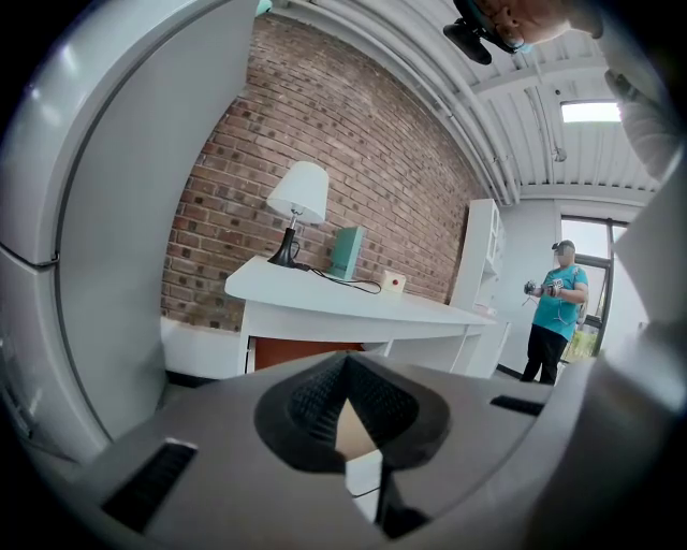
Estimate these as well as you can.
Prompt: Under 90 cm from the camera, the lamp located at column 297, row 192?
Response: yes

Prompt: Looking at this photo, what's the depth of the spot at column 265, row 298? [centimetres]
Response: ~15.6 cm

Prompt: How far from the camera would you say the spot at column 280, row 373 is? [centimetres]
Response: ~7.5 cm

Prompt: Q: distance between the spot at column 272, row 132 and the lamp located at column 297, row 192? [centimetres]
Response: ~45.0 cm

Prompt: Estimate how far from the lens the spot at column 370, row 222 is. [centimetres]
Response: ~86.4 cm

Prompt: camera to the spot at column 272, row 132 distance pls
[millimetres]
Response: ~536 mm

